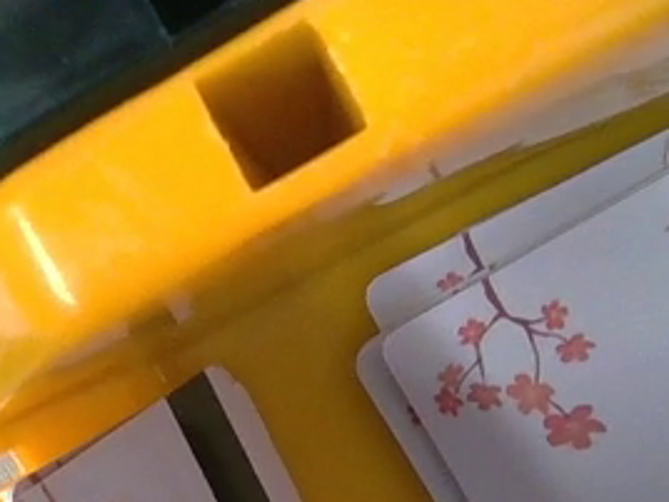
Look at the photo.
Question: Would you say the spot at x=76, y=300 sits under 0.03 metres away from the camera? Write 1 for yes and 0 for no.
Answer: 0

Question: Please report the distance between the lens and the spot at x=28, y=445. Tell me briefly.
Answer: In camera coordinates, the spot at x=28, y=445 has a depth of 0.085 metres.

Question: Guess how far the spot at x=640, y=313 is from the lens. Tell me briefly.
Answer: The spot at x=640, y=313 appears at a camera distance of 0.117 metres.

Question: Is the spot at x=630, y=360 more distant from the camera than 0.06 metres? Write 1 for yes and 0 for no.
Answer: 1

